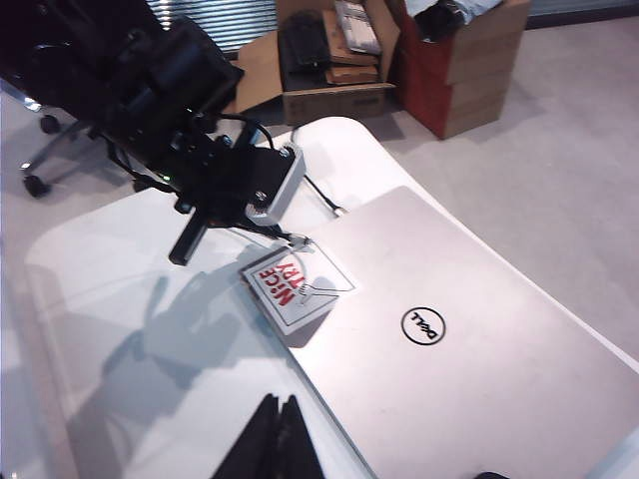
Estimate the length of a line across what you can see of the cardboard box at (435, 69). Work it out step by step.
Real span ≈ 44.7 cm
Edge pixels: (393, 69), (511, 69)
Span in pixels = 511 - 393 = 118 px
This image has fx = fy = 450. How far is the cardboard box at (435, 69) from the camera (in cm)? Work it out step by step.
Distance from the camera = focal length × real span / span in pixels = 450 × 44.7 / 118 = 170.5 cm
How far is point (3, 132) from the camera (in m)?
1.91
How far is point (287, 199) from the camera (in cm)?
36.3
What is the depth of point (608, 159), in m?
1.64
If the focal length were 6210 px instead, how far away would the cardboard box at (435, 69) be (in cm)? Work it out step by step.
Distance from the camera = focal length × real span / span in pixels = 6210 × 44.7 / 118 = 2352.4 cm
